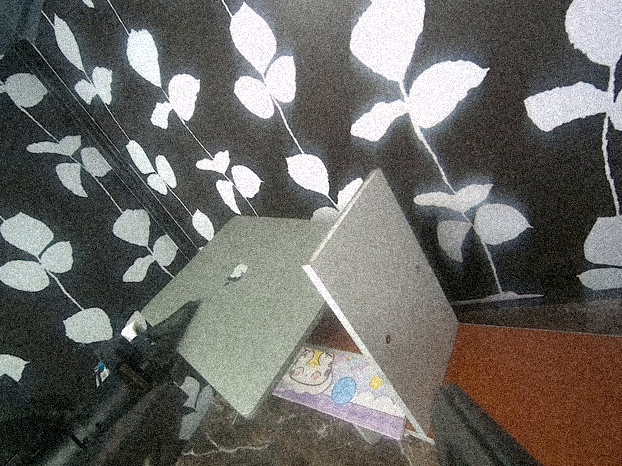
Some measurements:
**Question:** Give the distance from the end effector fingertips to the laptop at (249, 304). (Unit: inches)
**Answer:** ~9.2 inches.

